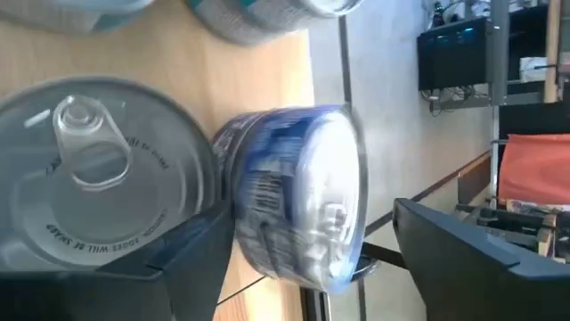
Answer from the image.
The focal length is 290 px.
Tell me which way, left or right, the TCP should go for the silver-lidded can at pixel (89, 178). Use a full sentence.
Relative to the gripper, the silver-lidded can at pixel (89, 178) is on the left.
Measure the gap from the fingertips to the blue-labelled can at pixel (294, 205). (Unit: millimetres) Use a full sentence.
The distance from the fingertips to the blue-labelled can at pixel (294, 205) is 16 mm.
on the wrist cam picture how far up or down is the silver-lidded can at pixel (89, 178) from where the fingers aim
(Unit: millimetres) Use a full sentence.
The gripper's vertical error to the silver-lidded can at pixel (89, 178), expressed in its own frame, is 14 mm up.
the depth at the silver-lidded can at pixel (89, 178), in millimetres? Use a full sentence.
Relative to the camera, the silver-lidded can at pixel (89, 178) sits at a depth of 103 mm.
